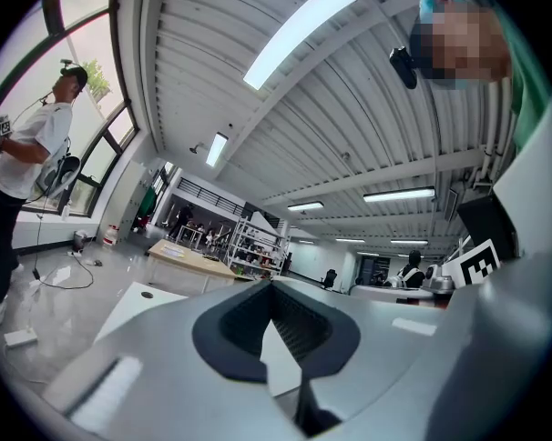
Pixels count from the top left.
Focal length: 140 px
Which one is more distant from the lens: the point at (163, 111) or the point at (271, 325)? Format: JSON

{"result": "point at (163, 111)"}

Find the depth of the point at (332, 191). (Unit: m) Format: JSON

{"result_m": 2.72}

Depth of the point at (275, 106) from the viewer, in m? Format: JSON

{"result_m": 1.49}

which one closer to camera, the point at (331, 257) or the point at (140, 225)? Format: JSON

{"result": "point at (140, 225)"}

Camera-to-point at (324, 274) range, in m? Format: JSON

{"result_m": 5.56}

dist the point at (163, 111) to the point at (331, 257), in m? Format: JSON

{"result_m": 7.03}

